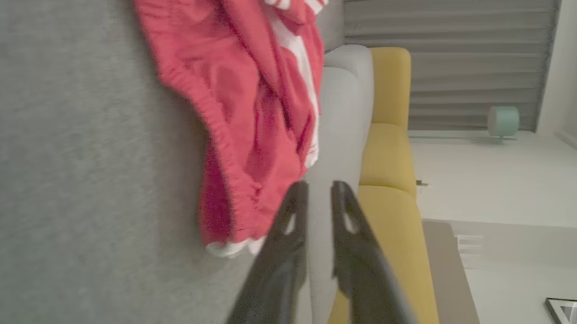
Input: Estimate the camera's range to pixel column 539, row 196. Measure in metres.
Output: 2.11
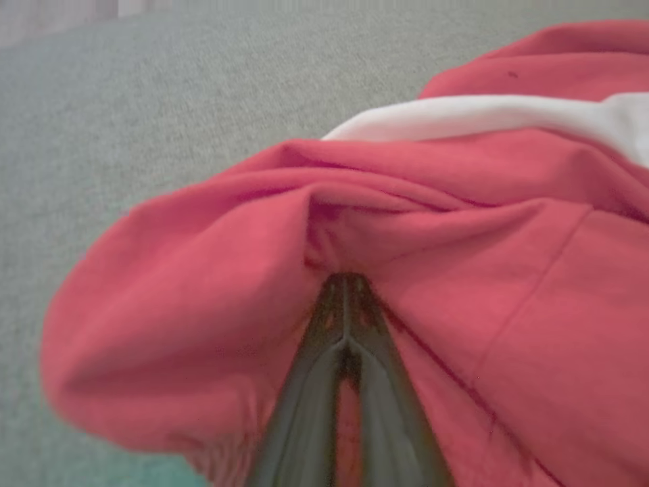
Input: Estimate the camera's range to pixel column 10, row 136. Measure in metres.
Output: 0.15
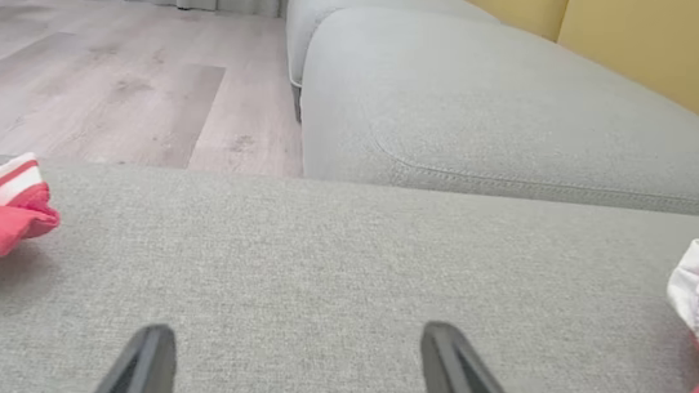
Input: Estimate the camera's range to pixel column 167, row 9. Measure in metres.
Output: 3.45
